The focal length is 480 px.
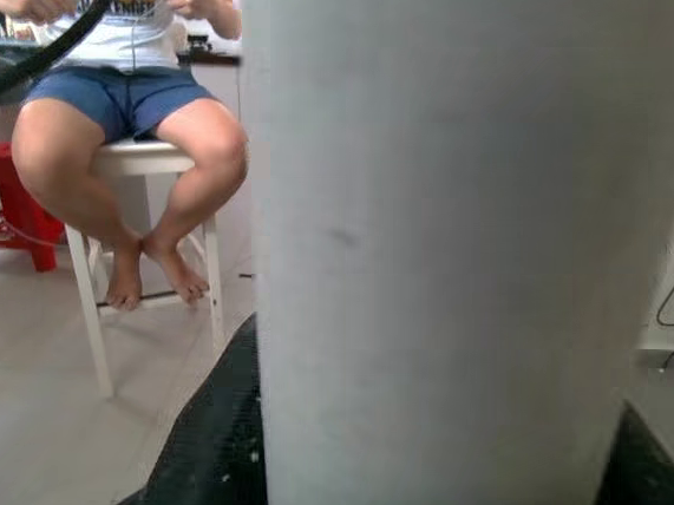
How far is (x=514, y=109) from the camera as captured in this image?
46 mm

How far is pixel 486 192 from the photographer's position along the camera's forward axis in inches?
1.88

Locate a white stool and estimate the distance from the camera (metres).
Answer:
[87, 290], 1.124 metres

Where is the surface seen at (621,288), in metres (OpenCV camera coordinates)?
(0.032, 0.004, 0.054)

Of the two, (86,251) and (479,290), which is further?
(86,251)

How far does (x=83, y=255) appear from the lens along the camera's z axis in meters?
1.091

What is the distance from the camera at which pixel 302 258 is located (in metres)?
0.056

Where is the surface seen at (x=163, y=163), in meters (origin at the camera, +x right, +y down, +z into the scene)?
(-0.384, -0.197, 1.061)

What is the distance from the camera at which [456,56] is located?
45 millimetres

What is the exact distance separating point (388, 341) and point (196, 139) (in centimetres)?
105.0

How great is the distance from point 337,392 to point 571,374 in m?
0.028

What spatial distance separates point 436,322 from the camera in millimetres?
53

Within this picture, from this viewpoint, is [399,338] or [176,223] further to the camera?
[176,223]

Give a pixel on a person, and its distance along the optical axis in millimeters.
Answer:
(133, 103), 1025 millimeters

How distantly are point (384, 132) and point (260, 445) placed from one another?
4.3 centimetres

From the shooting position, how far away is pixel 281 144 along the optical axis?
0.053m

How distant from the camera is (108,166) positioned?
3.389 ft
